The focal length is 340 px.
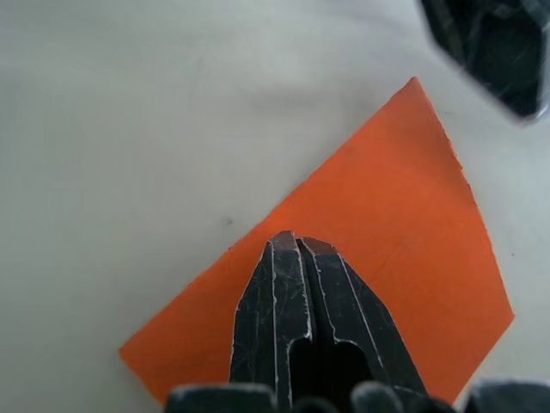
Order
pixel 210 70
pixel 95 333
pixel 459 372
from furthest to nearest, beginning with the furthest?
pixel 210 70 > pixel 459 372 > pixel 95 333

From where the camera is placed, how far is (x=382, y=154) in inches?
5.10

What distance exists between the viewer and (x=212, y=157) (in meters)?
0.116

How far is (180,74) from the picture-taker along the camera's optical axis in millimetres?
129

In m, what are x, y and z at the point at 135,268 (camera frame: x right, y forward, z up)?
(-0.038, 0.091, -0.017)

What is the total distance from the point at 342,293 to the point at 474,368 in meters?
0.074

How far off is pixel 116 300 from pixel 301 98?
10.1cm

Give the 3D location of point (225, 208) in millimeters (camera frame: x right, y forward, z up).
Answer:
(-16, 107, -2)

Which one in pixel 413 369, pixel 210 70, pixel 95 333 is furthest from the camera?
pixel 210 70

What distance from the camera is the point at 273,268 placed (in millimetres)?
78

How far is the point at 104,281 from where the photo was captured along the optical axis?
8.7 cm

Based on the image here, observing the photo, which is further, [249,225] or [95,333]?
[249,225]

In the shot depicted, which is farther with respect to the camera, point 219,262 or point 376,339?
point 219,262

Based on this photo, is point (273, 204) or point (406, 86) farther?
point (406, 86)

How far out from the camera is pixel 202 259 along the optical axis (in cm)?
9.6

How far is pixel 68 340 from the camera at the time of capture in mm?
79

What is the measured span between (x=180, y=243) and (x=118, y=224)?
0.019 m

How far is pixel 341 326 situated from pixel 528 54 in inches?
3.42

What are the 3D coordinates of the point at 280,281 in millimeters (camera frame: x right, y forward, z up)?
(1, 71, -17)

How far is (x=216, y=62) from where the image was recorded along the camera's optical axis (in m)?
0.138

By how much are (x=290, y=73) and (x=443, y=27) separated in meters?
0.061

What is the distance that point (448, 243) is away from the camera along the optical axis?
0.402ft
